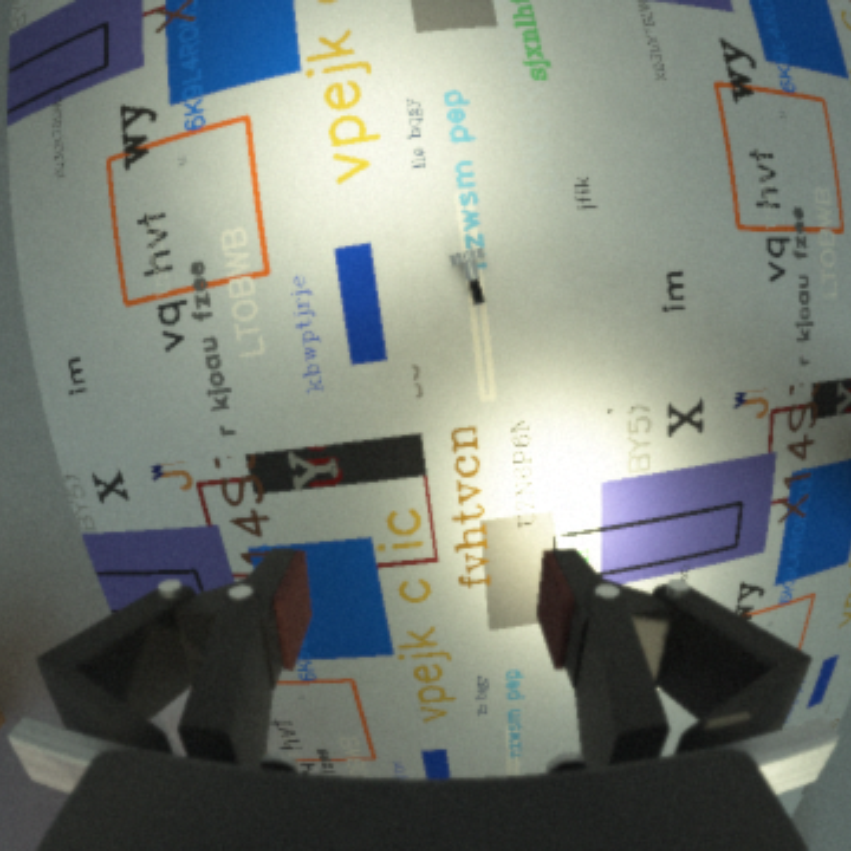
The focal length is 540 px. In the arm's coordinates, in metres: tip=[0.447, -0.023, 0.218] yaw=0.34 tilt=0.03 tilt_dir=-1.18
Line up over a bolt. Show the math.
Bolt: pixel (471, 273)
Spot straight below the gripper: (423, 432)
Offset right in the picture ≈ 0.021 m
Offset up in the picture ≈ 0.071 m
Picture right, in the arm's axes = (cos(yaw), sin(yaw)) = (cos(0.34), sin(0.34)) = (0.943, 0.333)
Picture up, in the arm's axes = (-sin(yaw), cos(yaw)) = (-0.333, 0.943)
Move = offset right × picture right + offset up × picture up = 0.021 × (0.943, 0.333) + 0.071 × (-0.333, 0.943) = (-0.004, 0.074) m
Goal = tip + move = (0.447, -0.023) + (-0.004, 0.074) = (0.443, 0.051) m
Length of the move = √((-0.004)² + 0.074²) = 0.074 m
Already lined up (within 0.02 m)? 0.074 ≥ 0.02, so no
